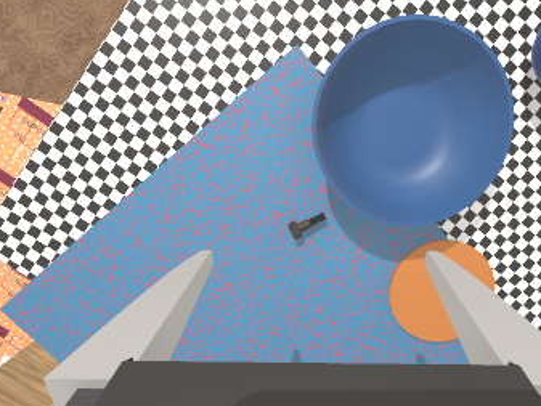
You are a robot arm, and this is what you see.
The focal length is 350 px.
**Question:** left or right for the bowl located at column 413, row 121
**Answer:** right

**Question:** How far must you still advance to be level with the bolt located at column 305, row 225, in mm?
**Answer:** roughly 116 millimetres

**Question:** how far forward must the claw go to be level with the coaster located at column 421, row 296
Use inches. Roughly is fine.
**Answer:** roughly 5 inches

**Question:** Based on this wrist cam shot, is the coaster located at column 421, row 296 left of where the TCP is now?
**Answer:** no

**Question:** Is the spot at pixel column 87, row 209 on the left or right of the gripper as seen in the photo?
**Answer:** left

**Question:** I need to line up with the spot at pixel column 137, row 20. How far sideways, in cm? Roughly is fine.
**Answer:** left: 13 centimetres

